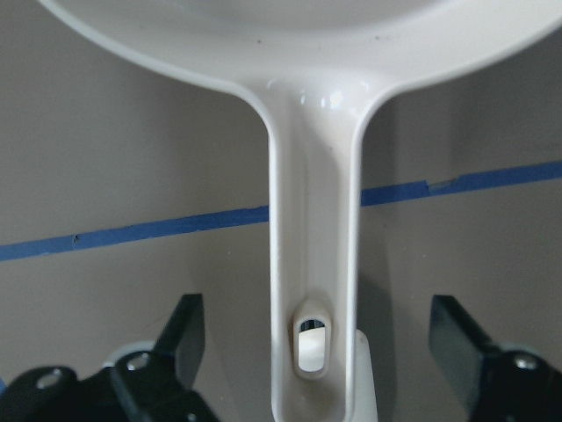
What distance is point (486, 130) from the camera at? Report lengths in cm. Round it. approximately 20 cm
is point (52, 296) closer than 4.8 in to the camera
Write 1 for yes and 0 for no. 0
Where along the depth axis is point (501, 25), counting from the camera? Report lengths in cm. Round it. approximately 15 cm
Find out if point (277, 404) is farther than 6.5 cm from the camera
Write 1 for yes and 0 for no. 1
